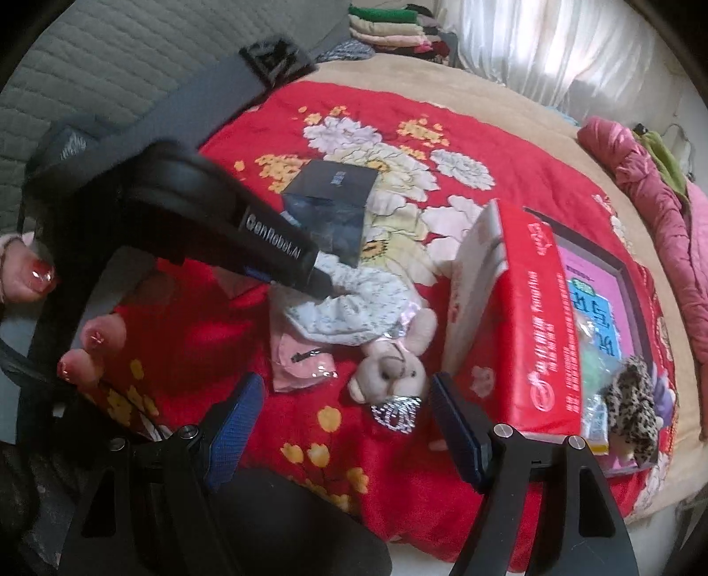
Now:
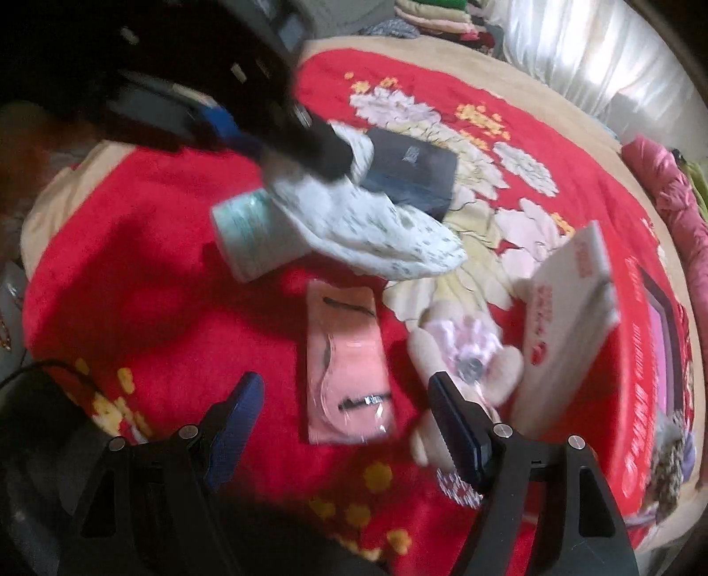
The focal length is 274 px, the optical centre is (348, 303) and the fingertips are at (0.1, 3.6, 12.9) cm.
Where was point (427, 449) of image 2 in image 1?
[362, 390]
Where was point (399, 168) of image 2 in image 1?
[327, 190]
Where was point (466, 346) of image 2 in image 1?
[389, 312]
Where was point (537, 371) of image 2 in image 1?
[454, 326]
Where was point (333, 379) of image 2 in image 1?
[287, 340]
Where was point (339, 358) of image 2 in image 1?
[291, 325]
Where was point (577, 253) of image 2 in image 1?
[478, 228]
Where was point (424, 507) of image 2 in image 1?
[370, 444]
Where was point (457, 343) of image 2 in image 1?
[382, 311]
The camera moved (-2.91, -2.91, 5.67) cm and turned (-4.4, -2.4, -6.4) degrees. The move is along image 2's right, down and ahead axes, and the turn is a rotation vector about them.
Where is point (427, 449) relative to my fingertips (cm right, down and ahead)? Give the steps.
In image 1: (362, 390)
Lens distortion: too large to triangulate
Depth: about 11.6 cm
Right of the camera: about 3.8 cm
Down from the camera: about 7.1 cm
From the fingertips = (right, down, depth) - fingertips = (3.8, 7.1, 11.6) - (0.1, 3.6, 12.9) = (3.7, 3.5, -1.3) cm
Between the fingers? no
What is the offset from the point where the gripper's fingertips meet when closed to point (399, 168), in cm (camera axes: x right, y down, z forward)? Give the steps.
In image 1: (327, 190)
Lens distortion: too large to triangulate
Depth: about 15.2 cm
Right of the camera: about 3.1 cm
Down from the camera: about -8.3 cm
From the fingertips = (right, down, depth) - fingertips = (3.1, -8.3, 15.2) - (0.1, 3.6, 12.9) = (3.0, -11.9, 2.3) cm
Between the fingers? no
